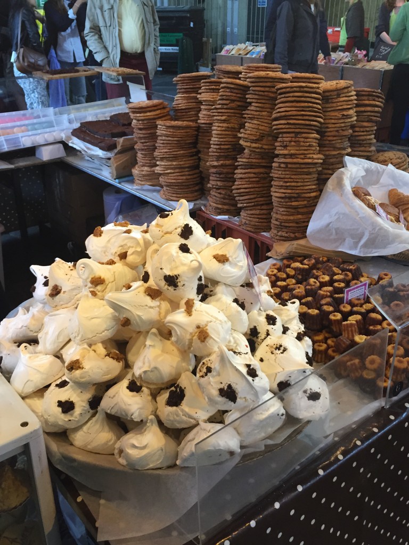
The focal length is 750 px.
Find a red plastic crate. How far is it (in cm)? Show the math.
Location: (236, 231)
Opposite edges: (196, 214), (269, 251)
Size in the image = sqrt((269 - 196)^2 + (251 - 214)^2) = 82 px
Actual size: about 20.0 cm
Depth = focal length * actual size / size in the image = 750 * 20.0 / 82 = 182.9 cm
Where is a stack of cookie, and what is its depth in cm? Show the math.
Location: (257, 151)
Opposite edges: (251, 230), (262, 65)
Size in the image = sqrt((262 - 251)^2 + (230 - 65)^2) = 165 px
Actual size: about 38.5 cm
Depth = focal length * actual size / size in the image = 750 * 38.5 / 165 = 175.0 cm
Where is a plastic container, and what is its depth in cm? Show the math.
Location: (90, 107)
Opposite edges: (54, 112), (124, 101)
Size in the image = sqrt((124 - 54)^2 + (112 - 101)^2) = 71 px
Actual size: about 23.4 cm
Depth = focal length * actual size / size in the image = 750 * 23.4 / 71 = 247.2 cm
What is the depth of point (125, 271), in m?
1.201
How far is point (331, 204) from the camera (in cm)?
166.6
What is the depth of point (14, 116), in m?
2.361
